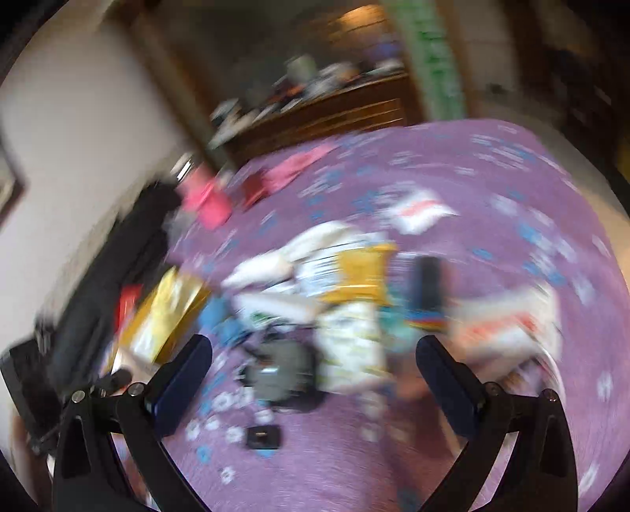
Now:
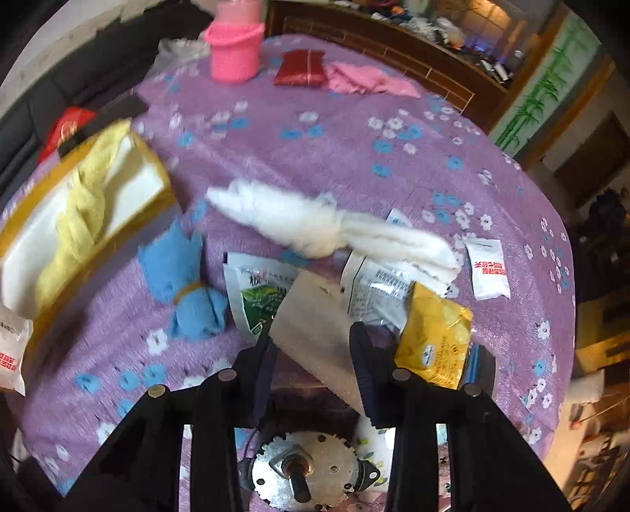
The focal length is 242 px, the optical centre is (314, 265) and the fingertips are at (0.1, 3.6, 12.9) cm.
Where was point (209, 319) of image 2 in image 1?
[235, 328]
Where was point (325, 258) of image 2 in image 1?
[289, 278]
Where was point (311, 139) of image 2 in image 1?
[271, 228]
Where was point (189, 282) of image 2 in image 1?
[224, 317]
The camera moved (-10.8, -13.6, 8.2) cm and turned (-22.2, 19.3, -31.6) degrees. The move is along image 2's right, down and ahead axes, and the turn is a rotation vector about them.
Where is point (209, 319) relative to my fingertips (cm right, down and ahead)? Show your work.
Same point in image 1: (235, 328)
Lens distortion: small
Without the rotation = (235, 328) rotated by (22.2, -19.3, 31.6) degrees = (131, 152)
Shift in y = 152 − 319 = -167 px
Pixels from centre = 152 − 265 = -113 px
Depth = (focal length × move down − pixels from centre × move ahead) ÷ shift = (242 × (-13.6) − (-113) × 8.2) ÷ (-167) = (-3291.2 − (-926.6)) ÷ (-167) = -2364.6 ÷ (-167) = 14.2 cm
Right of the camera ≈ -6.7 cm
Down from the camera ≈ 3.4 cm
From the fingertips = (right, down, depth) − fingertips = (-6.7, 3.4, 14.2) − (0.1, 3.6, 12.9) = (-6.8, -0.2, 1.3) cm
Is that point where the fingertips would close? no
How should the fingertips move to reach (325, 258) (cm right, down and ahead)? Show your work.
Same point in image 1: (289, 278)
Lens distortion: small
Without the rotation = (289, 278) rotated by (22.2, -19.3, 31.6) degrees = (223, 138)
Shift in y = 138 − 258 = -120 px
Pixels from centre = 138 − 265 = -127 px
Depth = (focal length × move down − pixels from centre × move ahead) ÷ shift = (242 × (-13.6) − (-127) × 8.2) ÷ (-120) = (-3291.2 − (-1041.4)) ÷ (-120) = -2249.8 ÷ (-120) = 18.7 cm
Right of the camera = (x − centre x) × depth ÷ focal length = (325 − 314) × 18.7 ÷ 242 = 0.8 cm
Down from the camera = (y − centre y) × depth ÷ focal length = (258 − 265) × 18.7 ÷ 242 = -0.5 cm
From the fingertips = (right, down, depth) − fingertips = (0.8, -0.5, 18.7) − (0.1, 3.6, 12.9) = (0.7, -4.1, 5.8) cm
Is that point where the fingertips would close? no
